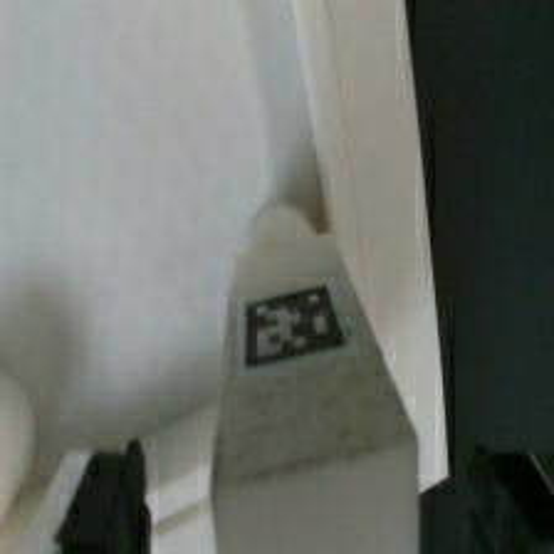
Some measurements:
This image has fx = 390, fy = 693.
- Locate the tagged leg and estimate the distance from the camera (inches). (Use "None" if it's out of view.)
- column 298, row 335, 3.4 in
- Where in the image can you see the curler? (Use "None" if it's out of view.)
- None
